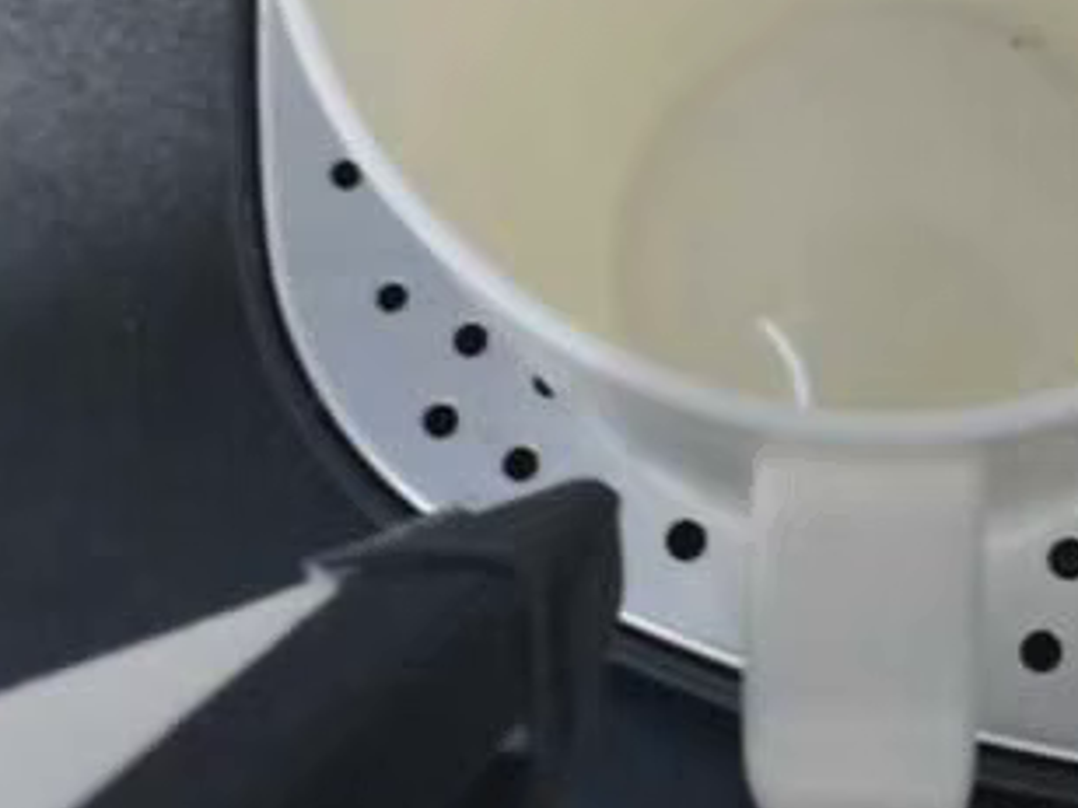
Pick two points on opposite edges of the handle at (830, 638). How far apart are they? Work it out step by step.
Real size ≈ 1.5 cm
Edge pixels: (742, 635), (973, 643)
Apparent size = √((973 - 742)² + (643 - 635)²) = 231 px
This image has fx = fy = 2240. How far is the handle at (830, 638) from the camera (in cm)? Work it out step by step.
Depth = focal length × real size / apparent size = 2240 × 1.5 / 231 = 14.5 cm
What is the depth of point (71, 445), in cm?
25.3
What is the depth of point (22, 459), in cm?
25.3
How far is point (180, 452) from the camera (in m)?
0.253
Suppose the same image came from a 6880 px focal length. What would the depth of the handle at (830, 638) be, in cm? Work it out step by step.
Depth = focal length × real size / apparent size = 6880 × 1.5 / 231 = 44.7 cm
